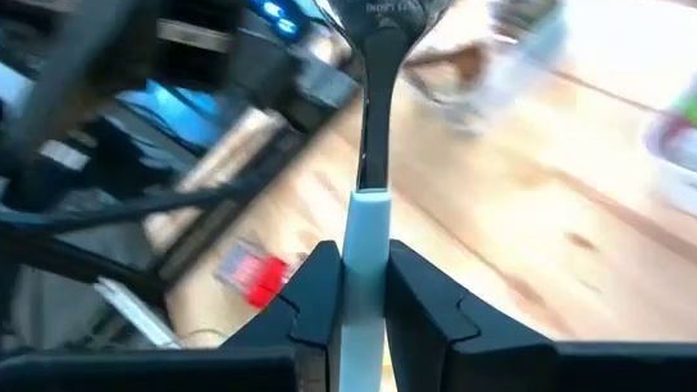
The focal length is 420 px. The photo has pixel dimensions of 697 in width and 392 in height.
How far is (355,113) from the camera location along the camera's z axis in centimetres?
61.3

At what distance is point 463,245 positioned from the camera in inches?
17.24

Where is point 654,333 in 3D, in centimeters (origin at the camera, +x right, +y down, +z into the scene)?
(23.3, 10.5, 32.9)

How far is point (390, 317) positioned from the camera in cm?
9.3

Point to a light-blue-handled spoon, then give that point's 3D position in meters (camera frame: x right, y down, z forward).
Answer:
(370, 132), at (0.005, -0.014, 0.094)

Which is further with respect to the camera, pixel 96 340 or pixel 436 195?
pixel 96 340

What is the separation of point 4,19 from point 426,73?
1.143ft

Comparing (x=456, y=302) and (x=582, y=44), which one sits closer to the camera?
(x=456, y=302)

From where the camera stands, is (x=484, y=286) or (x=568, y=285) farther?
(x=484, y=286)

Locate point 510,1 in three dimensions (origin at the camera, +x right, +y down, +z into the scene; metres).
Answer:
(0.162, -0.195, 0.423)

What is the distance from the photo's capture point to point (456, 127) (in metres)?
0.48

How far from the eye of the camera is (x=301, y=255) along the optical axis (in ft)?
1.78

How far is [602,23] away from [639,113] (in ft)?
0.42

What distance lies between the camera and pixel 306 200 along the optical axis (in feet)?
1.91

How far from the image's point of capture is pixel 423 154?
20.31 inches

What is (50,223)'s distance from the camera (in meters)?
0.49

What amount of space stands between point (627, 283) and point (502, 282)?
97mm

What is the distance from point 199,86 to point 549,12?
0.37m
